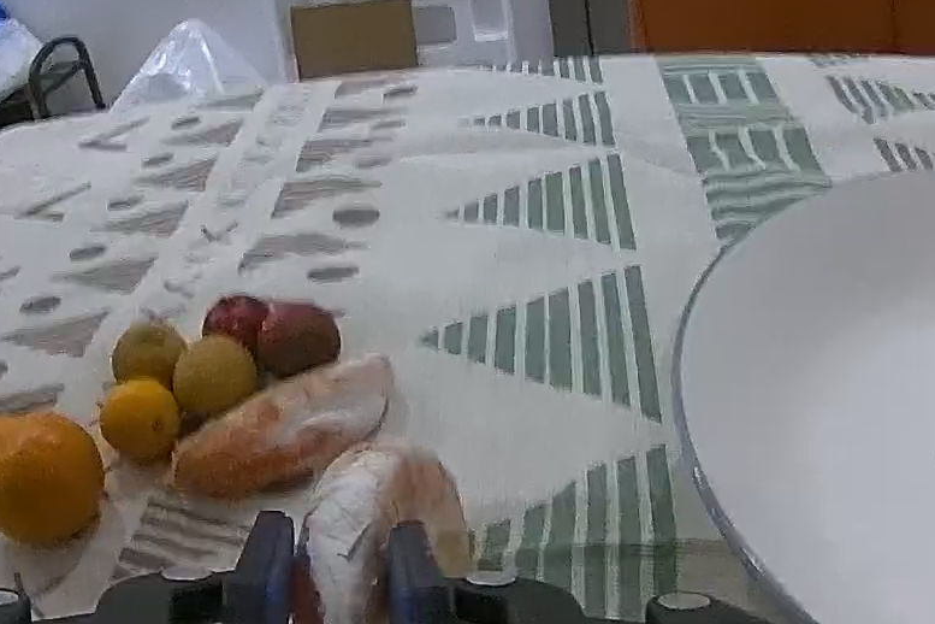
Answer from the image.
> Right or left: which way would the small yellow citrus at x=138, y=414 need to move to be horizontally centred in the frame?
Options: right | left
right
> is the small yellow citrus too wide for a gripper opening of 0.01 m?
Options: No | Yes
Yes
